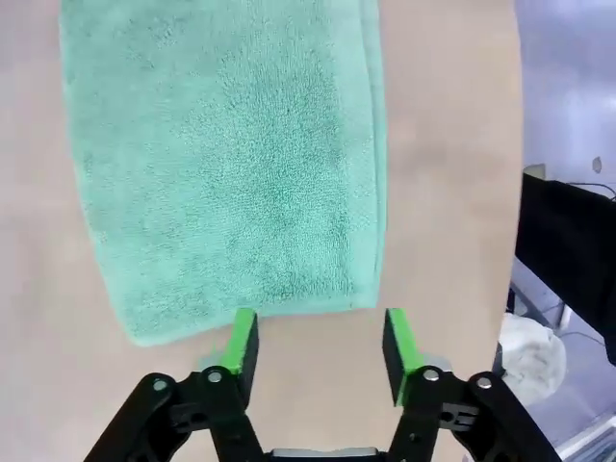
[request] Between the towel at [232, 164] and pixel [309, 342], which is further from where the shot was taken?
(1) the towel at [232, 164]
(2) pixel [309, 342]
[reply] (2)
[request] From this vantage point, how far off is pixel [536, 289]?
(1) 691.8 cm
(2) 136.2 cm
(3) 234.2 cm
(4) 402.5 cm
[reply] (2)
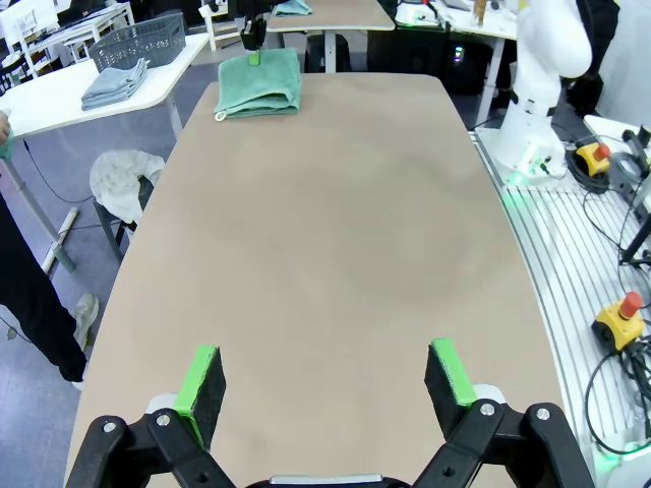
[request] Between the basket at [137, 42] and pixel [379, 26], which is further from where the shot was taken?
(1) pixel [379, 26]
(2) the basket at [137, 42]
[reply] (1)
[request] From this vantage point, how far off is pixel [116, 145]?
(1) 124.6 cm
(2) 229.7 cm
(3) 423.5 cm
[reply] (2)
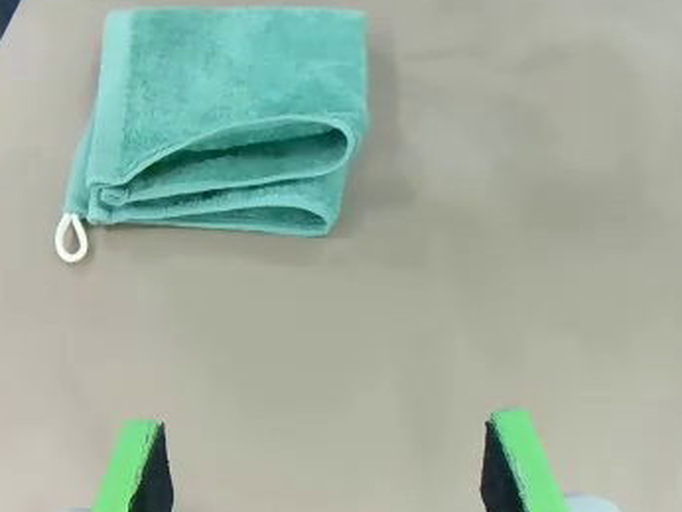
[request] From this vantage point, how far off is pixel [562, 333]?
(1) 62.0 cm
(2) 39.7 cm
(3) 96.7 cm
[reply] (2)
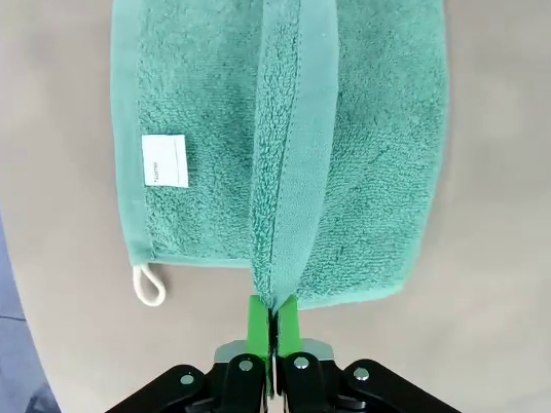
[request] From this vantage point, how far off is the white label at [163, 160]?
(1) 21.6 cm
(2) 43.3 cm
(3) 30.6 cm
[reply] (1)
